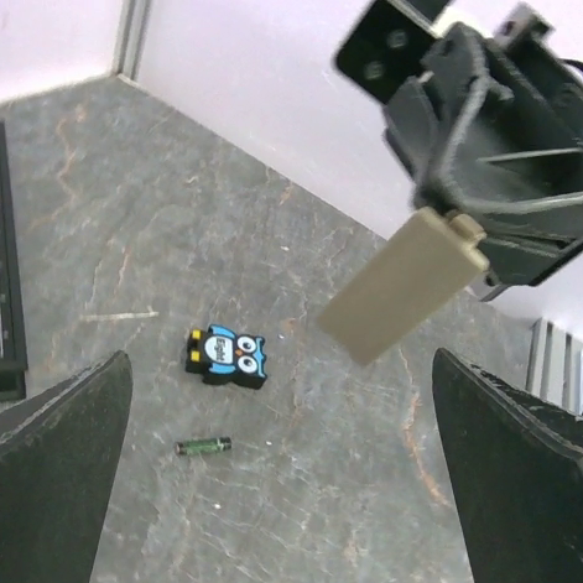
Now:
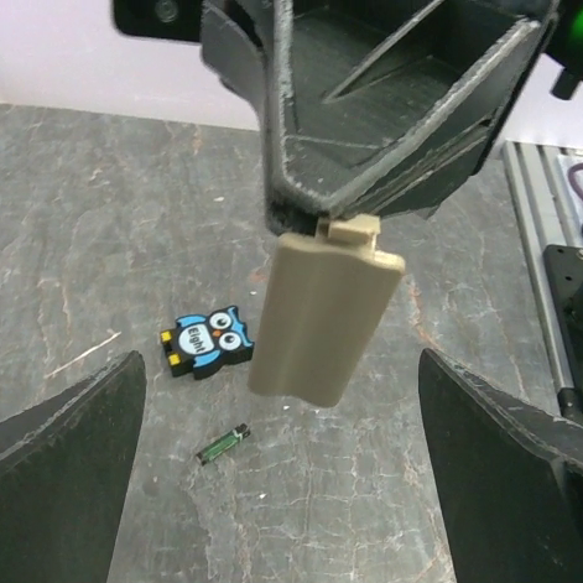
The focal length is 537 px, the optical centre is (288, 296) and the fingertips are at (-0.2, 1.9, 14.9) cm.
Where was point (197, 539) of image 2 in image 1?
[146, 514]
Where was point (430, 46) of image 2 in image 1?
[551, 177]
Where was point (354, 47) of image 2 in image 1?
[504, 148]
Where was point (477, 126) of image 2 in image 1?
[557, 241]
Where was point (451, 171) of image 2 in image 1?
[526, 260]
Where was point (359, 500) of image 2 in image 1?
[297, 552]
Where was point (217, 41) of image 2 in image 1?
[404, 105]
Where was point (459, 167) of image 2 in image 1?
[531, 264]
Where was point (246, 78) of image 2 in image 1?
[413, 135]
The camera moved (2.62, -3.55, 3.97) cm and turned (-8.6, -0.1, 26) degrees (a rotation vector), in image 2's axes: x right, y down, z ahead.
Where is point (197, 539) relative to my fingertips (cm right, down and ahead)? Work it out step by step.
Match in image 1: (146, 514)
Lens distortion: small
Without the rotation = (146, 514) rotated by (8.6, 0.1, -26) degrees = (241, 464)
Shift in y = 464 - 539 = -75 px
Pixels from centre = 464 - 296 = 168 px
Depth = (focal length * move down - pixels from centre * move ahead) / shift = (537 * (-3.55) - 168 * 3.97) / (-75) = (-1906.35 - 666.96) / (-75) = -2573.31 / (-75) = 34.3 cm
Right of the camera ~ -5.9 cm
Down from the camera ~ 15.7 cm
Offset = (right, down, depth) - fingertips = (-5.9, 15.7, 34.3) - (-0.2, 1.9, 14.9) = (-5.7, 13.8, 19.4) cm
Is that point where the fingertips would close? no
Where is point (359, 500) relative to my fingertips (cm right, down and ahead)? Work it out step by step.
Match in image 1: (297, 552)
Lens distortion: small
Without the rotation = (297, 552) rotated by (8.6, 0.1, -26) degrees = (385, 434)
Shift in y = 434 - 500 = -66 px
Pixels from centre = 434 - 296 = 138 px
Depth = (focal length * move down - pixels from centre * move ahead) / shift = (537 * (-3.55) - 138 * 3.97) / (-66) = (-1906.35 - 547.86) / (-66) = -2454.21 / (-66) = 37.2 cm
Right of the camera = (x - centre x) * depth / focal length = (359 - 288) * 37.2 / 537 = 4.9 cm
Down from the camera = (y - centre y) * depth / focal length = (500 - 296) * 37.2 / 537 = 14.1 cm
Offset = (right, down, depth) - fingertips = (4.9, 14.1, 37.2) - (-0.2, 1.9, 14.9) = (5.1, 12.2, 22.3) cm
Is that point where the fingertips would close? no
